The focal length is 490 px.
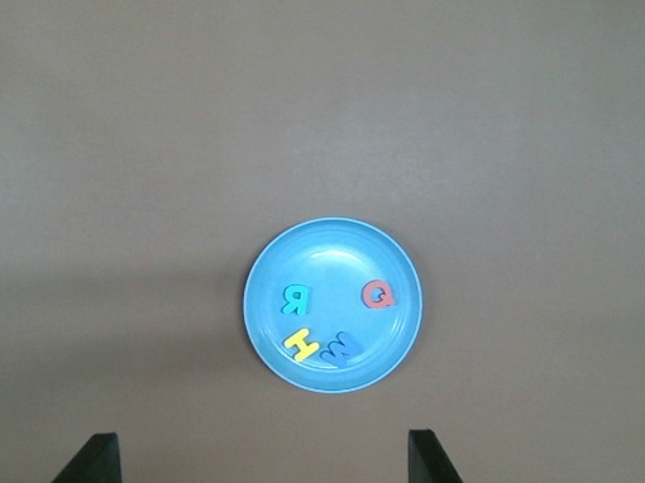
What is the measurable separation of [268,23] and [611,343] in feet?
1.758

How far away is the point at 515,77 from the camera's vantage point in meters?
0.558

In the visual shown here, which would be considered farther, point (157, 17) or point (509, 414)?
point (509, 414)

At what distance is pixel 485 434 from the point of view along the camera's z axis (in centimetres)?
58.0

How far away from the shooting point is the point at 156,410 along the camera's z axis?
1.821 ft

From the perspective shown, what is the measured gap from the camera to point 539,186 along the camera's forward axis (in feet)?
1.859

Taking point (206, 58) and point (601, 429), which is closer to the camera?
point (206, 58)

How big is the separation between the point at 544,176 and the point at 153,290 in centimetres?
46.1

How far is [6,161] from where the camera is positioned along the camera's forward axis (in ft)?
1.737

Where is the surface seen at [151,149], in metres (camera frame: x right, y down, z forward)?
(-0.191, -0.102, 0.538)

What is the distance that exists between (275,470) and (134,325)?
0.783 feet

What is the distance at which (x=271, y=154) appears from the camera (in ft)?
1.794

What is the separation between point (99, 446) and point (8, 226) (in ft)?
1.653

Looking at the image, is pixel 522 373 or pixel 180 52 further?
pixel 522 373

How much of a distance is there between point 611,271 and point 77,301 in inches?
24.21

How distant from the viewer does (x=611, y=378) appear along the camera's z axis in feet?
1.918

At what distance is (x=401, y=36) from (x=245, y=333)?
1.227ft

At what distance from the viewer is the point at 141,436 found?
1.822ft

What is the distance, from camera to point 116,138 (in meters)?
0.535

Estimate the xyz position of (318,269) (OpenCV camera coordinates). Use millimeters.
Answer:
(-6, 32, 555)

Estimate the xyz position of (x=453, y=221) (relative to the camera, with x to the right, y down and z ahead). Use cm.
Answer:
(14.7, -2.2, 56.3)
